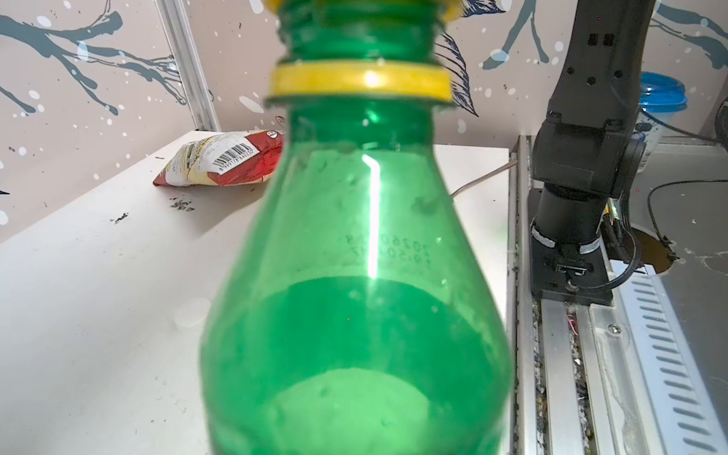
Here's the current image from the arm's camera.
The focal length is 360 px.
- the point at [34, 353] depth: 14.1 in
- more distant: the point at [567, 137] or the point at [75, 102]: the point at [75, 102]
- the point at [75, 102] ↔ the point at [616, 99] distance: 31.9 in
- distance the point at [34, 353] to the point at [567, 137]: 22.0 in
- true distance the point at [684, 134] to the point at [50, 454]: 35.2 in
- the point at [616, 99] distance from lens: 11.7 in
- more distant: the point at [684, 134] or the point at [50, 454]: the point at [684, 134]
